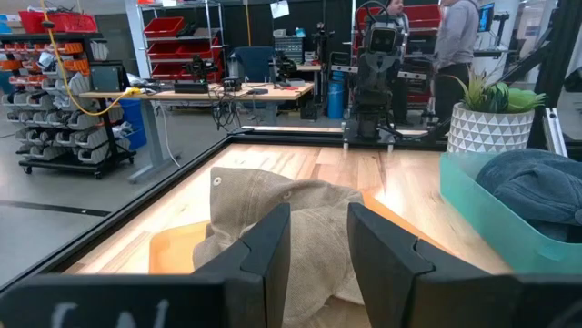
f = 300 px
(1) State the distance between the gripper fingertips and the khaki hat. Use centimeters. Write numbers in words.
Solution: Sixteen centimetres
